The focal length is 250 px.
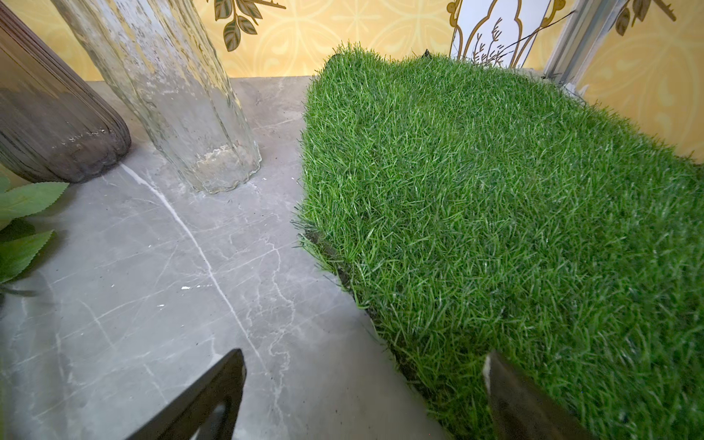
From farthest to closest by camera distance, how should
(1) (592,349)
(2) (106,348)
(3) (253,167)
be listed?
1. (3) (253,167)
2. (2) (106,348)
3. (1) (592,349)

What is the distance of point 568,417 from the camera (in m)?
0.058

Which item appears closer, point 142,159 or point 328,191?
point 328,191

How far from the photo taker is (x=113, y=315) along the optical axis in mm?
173

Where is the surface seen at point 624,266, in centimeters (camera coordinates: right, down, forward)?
(17.2, 2.8, 16.0)

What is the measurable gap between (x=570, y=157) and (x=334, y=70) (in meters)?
0.249

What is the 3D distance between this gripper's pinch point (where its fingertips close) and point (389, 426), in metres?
0.065

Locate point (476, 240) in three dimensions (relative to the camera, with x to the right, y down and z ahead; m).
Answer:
(0.081, 0.012, 0.173)

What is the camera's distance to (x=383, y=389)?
141 mm

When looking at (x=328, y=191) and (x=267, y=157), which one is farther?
(x=267, y=157)

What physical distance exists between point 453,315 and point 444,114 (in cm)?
18.8

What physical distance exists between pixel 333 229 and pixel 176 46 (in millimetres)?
152

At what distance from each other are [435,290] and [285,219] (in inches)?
5.37

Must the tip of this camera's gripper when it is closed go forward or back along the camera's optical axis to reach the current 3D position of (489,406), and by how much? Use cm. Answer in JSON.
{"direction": "back", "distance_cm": 2.0}

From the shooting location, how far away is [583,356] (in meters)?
0.133

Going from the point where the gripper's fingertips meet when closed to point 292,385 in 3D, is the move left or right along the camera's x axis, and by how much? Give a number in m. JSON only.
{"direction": "left", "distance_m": 0.040}

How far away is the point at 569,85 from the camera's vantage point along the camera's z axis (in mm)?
388

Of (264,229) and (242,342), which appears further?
(264,229)

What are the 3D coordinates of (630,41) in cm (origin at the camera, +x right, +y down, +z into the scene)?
(34.7, -21.6, 31.7)

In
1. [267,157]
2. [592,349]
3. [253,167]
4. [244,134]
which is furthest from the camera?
[267,157]

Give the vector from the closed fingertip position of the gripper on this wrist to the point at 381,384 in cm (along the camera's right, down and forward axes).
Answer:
(1.2, 3.7, 4.7)

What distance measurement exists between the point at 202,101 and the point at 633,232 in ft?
1.075

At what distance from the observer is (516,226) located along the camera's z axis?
181mm

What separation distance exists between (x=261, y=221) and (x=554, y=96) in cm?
35.5

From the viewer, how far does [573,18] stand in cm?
36.1

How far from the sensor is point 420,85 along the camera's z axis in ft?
0.944

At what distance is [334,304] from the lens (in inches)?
6.76
